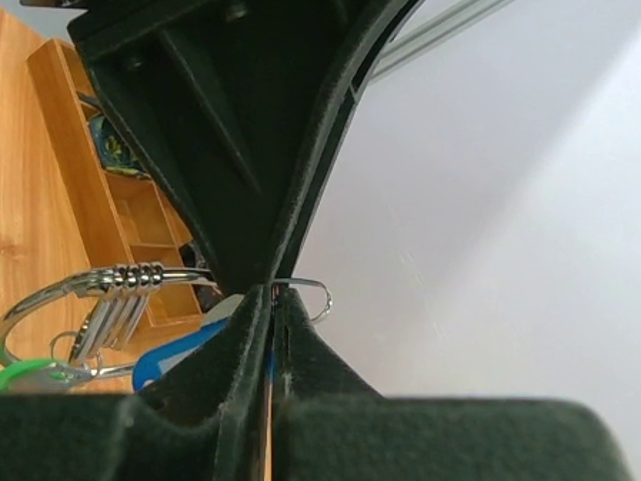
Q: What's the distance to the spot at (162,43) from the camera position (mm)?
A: approximately 123mm
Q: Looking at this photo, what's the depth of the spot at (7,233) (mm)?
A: approximately 489mm
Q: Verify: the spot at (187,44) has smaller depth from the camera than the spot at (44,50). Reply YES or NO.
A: YES
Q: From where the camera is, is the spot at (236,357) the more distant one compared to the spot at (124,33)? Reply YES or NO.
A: NO
